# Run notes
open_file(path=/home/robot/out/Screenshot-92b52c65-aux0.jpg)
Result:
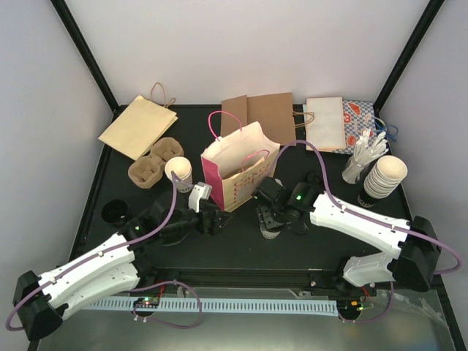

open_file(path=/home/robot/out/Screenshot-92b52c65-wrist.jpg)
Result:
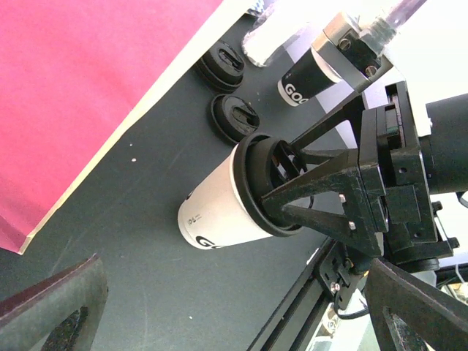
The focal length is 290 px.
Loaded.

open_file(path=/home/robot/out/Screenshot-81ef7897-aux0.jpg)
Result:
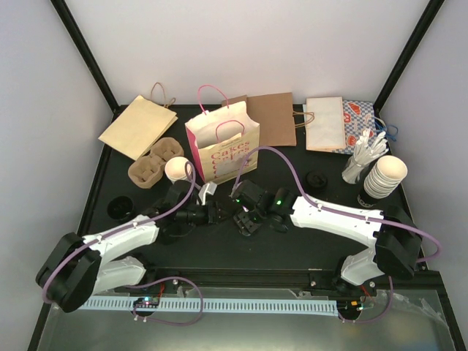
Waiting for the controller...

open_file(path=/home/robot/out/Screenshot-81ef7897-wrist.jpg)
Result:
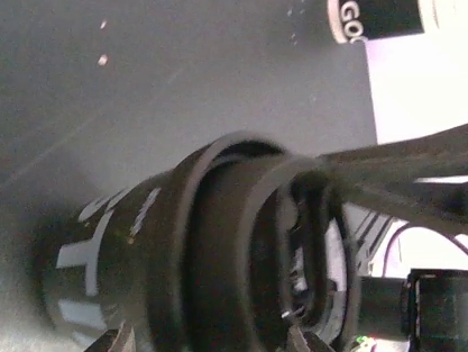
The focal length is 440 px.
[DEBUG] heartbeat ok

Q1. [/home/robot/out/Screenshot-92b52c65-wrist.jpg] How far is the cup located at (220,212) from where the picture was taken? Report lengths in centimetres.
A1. 23.8 centimeters

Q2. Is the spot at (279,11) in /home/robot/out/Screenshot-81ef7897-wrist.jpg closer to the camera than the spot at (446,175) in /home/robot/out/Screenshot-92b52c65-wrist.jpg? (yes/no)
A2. no

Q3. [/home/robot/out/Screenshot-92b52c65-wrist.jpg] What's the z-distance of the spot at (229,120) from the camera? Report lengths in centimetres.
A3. 38.7 centimeters

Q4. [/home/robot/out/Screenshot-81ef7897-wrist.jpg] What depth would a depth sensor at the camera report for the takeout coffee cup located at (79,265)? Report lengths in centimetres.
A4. 14.2 centimeters

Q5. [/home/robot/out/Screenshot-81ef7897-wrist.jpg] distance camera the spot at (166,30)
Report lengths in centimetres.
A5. 25.3 centimeters

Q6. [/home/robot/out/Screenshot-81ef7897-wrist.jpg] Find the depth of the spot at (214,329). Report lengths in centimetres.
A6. 10.3 centimeters

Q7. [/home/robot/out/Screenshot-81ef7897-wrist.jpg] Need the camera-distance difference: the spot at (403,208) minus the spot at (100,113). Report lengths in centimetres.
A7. -5.0 centimeters

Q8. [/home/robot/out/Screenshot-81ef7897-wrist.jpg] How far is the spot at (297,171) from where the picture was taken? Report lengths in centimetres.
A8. 12.9 centimeters

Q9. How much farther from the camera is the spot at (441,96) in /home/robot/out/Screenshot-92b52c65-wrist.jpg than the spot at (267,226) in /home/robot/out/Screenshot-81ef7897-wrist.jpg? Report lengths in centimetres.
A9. 44.8 centimeters

